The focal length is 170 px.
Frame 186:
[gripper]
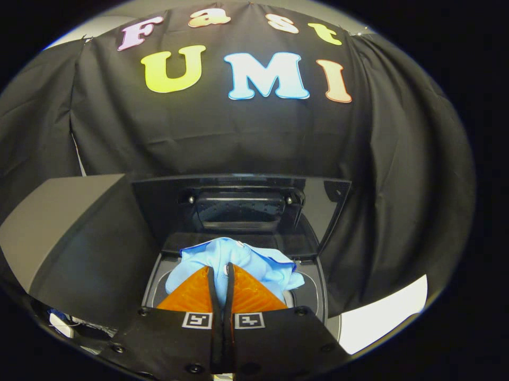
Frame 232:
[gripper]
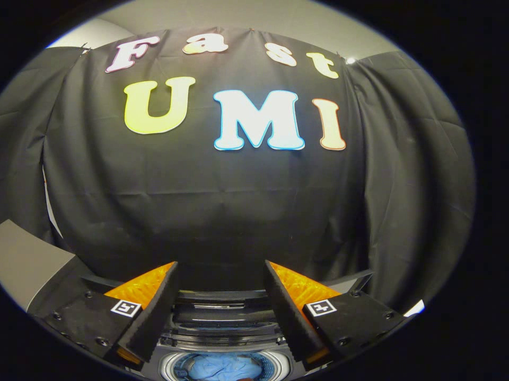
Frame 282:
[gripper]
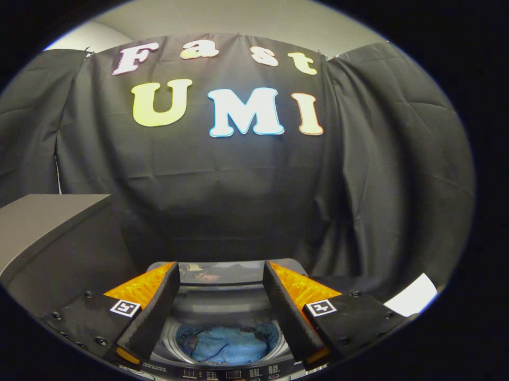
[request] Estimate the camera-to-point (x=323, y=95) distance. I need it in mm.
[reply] 885
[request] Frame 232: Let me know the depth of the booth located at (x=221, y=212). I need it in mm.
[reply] 707
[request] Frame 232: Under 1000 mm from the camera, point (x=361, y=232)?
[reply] Yes
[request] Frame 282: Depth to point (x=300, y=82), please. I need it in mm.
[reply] 835
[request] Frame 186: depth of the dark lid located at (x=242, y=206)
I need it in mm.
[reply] 288
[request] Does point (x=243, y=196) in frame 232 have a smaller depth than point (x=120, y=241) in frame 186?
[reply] No
